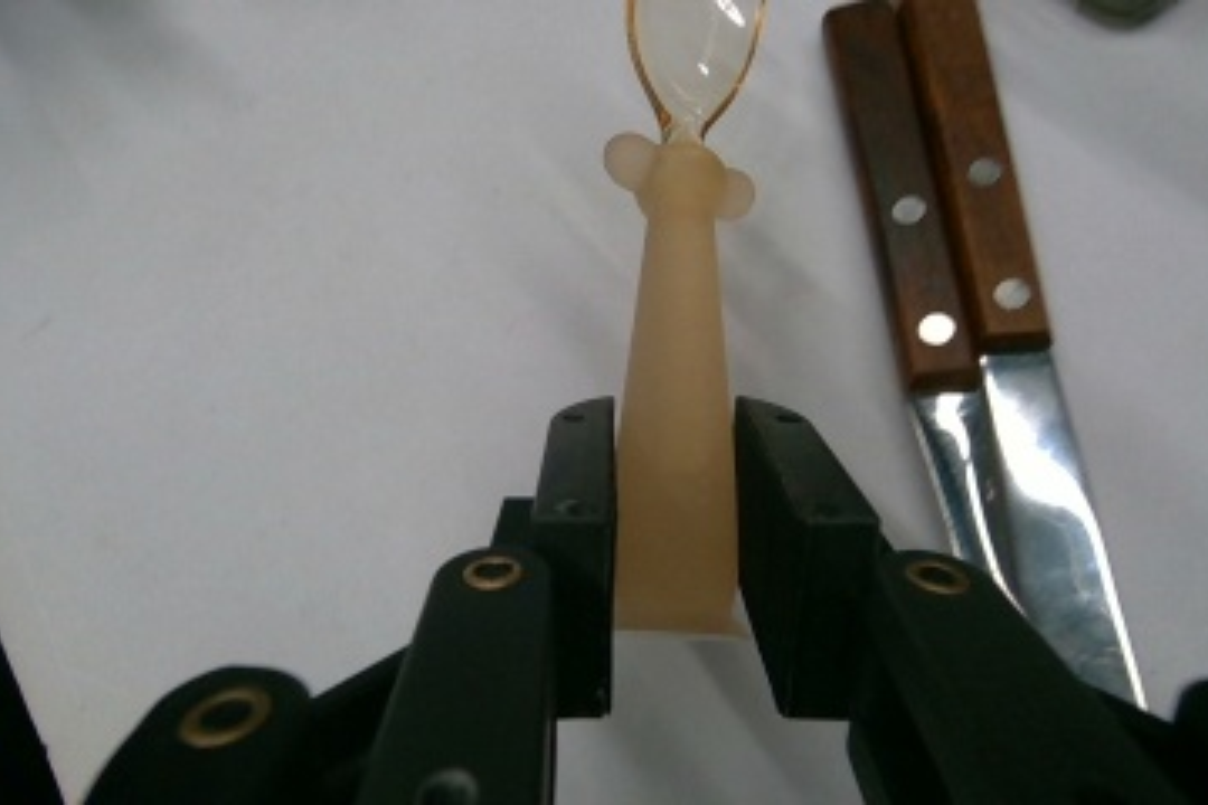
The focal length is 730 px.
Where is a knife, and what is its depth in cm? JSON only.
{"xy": [911, 58], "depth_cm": 15.7}
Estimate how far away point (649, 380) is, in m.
0.086
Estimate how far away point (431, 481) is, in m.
0.139
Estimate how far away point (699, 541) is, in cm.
8.2
